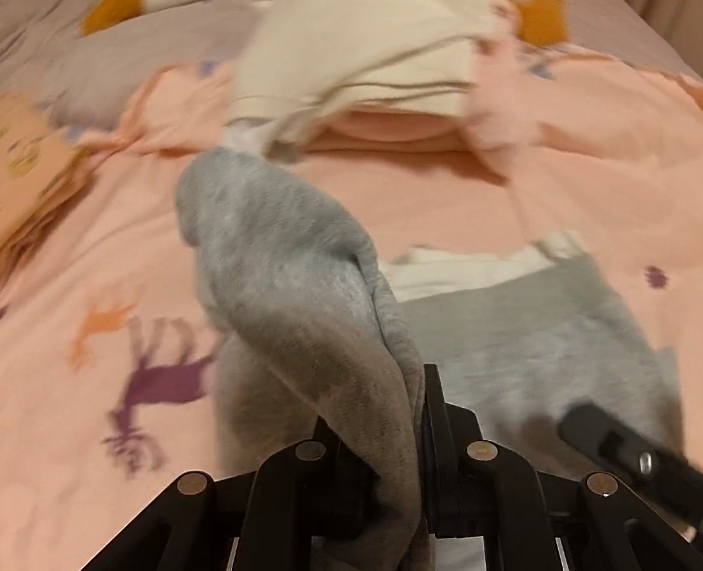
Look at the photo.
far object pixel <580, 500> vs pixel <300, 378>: pixel <300, 378>
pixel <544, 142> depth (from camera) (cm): 36.8
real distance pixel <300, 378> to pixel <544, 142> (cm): 39.7
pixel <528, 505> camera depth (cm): 5.8
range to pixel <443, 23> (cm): 24.8
